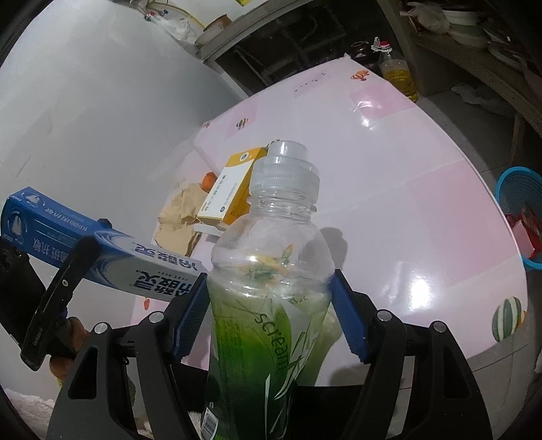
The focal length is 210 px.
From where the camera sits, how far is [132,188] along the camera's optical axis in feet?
1.572

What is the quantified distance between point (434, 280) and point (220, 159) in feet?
1.382

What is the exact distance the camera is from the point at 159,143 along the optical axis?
58.7 cm

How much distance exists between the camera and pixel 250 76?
1.253 metres

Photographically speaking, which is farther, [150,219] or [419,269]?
[150,219]

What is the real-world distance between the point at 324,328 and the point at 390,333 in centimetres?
8.5

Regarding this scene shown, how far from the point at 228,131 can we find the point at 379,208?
454mm

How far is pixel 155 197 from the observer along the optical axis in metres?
0.541

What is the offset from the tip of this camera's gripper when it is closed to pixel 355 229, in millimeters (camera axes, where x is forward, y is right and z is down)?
(34, 71, -31)

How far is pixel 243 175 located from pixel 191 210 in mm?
122

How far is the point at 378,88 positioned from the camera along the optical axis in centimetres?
23.2

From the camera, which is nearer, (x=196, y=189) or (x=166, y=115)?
(x=196, y=189)

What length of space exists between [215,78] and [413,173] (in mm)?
1231

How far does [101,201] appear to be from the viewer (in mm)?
391

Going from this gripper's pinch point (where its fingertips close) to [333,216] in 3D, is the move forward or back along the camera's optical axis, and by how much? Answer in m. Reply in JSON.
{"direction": "forward", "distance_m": 0.054}

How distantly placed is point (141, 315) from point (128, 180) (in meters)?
0.363

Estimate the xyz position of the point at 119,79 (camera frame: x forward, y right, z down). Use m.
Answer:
(0.443, -0.518, -0.496)

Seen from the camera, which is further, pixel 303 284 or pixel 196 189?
pixel 196 189

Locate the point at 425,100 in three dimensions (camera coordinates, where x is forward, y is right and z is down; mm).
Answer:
(695, 803, -628)

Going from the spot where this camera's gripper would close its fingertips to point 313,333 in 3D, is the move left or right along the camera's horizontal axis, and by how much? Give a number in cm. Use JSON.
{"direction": "right", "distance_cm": 2.1}

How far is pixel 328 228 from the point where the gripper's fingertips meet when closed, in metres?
0.079

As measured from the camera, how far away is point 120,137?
45.8cm

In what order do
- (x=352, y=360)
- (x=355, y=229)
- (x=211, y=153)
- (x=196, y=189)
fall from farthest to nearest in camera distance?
(x=211, y=153) → (x=196, y=189) → (x=355, y=229) → (x=352, y=360)

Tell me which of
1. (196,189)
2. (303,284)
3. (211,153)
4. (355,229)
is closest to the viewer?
(303,284)

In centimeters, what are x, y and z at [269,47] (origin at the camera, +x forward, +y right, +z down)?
(112.4, 0.5, -129.5)

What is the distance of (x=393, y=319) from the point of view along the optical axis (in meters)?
0.068

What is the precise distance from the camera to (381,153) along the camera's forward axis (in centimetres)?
18.2
